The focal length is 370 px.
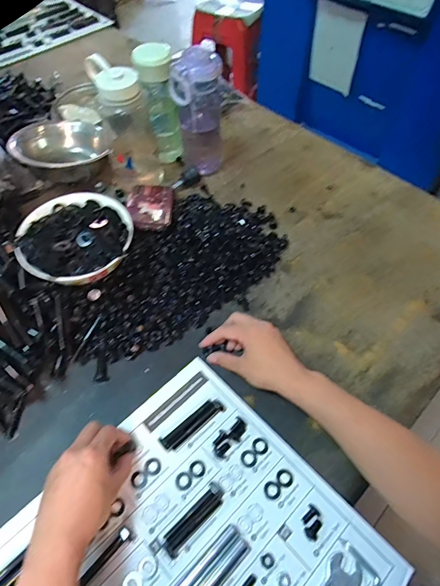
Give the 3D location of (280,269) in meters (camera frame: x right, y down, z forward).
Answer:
(0.100, -0.038, 0.606)

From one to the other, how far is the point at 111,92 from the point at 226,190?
10.16 inches

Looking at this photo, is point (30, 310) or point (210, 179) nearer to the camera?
point (30, 310)

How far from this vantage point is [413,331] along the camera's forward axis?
1.780ft

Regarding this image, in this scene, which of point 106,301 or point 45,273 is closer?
point 45,273

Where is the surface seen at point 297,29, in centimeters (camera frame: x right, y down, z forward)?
(32.3, -110.3, 154.6)

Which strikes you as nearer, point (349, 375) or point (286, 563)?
point (286, 563)

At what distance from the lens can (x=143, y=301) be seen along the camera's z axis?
52.3 centimetres

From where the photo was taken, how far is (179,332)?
1.759 ft

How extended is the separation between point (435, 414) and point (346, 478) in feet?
3.221

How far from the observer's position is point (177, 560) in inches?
15.32

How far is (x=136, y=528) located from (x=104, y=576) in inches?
1.97

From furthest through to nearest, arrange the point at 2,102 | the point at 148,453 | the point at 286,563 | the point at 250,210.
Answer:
the point at 2,102 → the point at 250,210 → the point at 148,453 → the point at 286,563

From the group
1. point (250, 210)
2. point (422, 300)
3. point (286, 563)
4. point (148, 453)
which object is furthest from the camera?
point (250, 210)

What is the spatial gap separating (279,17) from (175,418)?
1.753 metres

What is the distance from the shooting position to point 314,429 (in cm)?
45.9

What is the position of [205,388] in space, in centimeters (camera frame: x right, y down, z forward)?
(-2.0, 12.7, 49.3)

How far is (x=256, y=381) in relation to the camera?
467 millimetres

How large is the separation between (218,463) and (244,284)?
260mm

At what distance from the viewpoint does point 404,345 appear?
0.528 meters

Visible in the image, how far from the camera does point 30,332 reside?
18.11 inches

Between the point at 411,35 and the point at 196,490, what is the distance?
1.546 m

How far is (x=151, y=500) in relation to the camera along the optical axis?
0.422 metres
